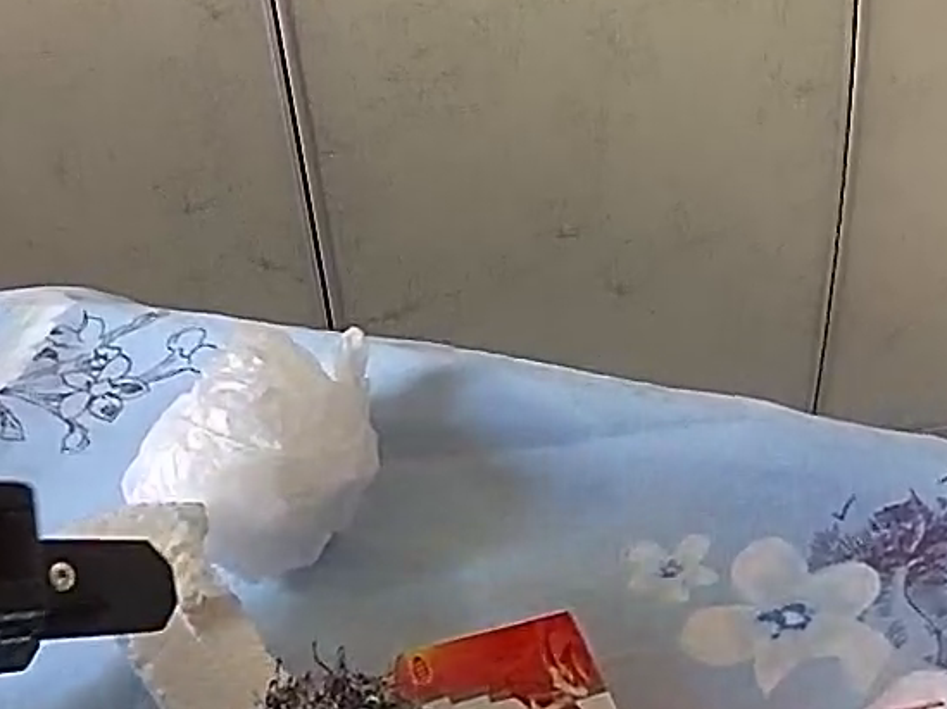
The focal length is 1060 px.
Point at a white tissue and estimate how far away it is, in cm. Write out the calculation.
Location: (266, 442)
Edges: (196, 383), (360, 498)
Size in the image = sqrt((360 - 196)^2 + (498 - 383)^2) = 200 px
Real size: about 4.9 cm
Distance from the camera = focal length * real size / size in the image = 1060 * 4.9 / 200 = 26.0 cm
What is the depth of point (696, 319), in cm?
78.6
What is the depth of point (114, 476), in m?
0.317
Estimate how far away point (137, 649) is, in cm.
23.4
